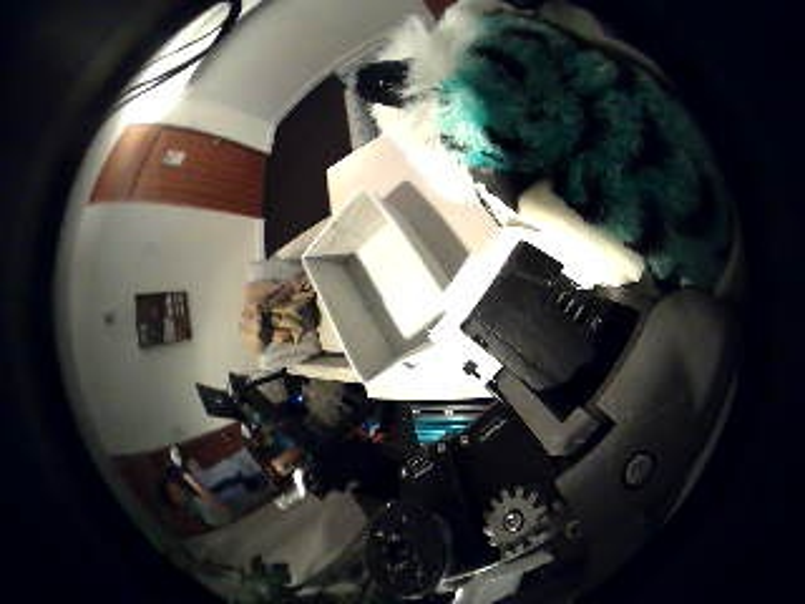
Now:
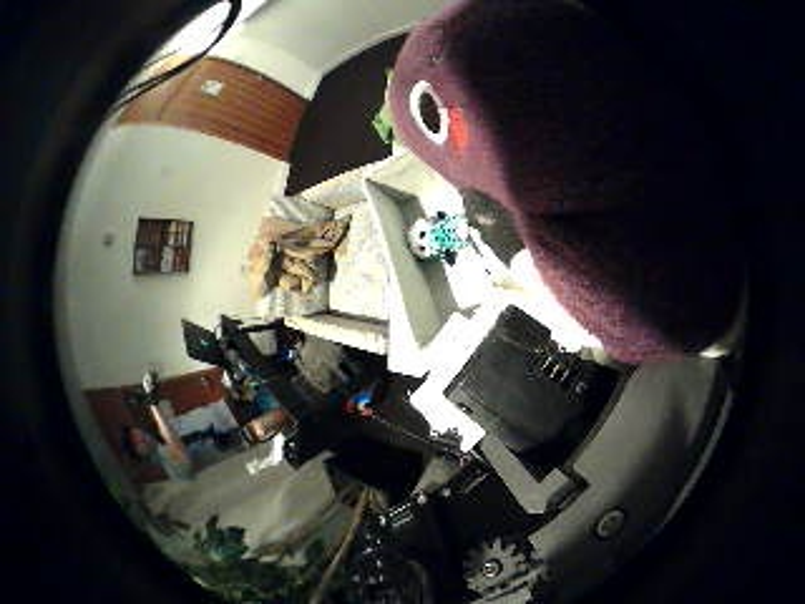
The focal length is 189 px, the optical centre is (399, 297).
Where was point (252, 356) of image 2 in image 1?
[264, 405]
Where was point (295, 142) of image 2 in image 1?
[265, 199]
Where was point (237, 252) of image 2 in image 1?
[231, 316]
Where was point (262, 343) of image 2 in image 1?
[271, 393]
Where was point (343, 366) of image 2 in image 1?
[346, 399]
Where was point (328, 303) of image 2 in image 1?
[320, 345]
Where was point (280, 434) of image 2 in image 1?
[299, 468]
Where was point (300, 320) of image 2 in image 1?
[299, 366]
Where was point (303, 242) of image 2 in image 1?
[285, 298]
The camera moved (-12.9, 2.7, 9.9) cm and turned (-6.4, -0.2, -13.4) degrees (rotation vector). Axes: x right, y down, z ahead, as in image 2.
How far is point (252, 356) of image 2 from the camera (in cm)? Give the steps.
In image 1: (264, 405)
Lens distortion: too large to triangulate
Estimated depth ≈ 78.2 cm
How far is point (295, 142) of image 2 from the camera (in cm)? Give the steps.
In image 1: (265, 199)
Lens distortion: too large to triangulate
Estimated depth ≈ 202.4 cm
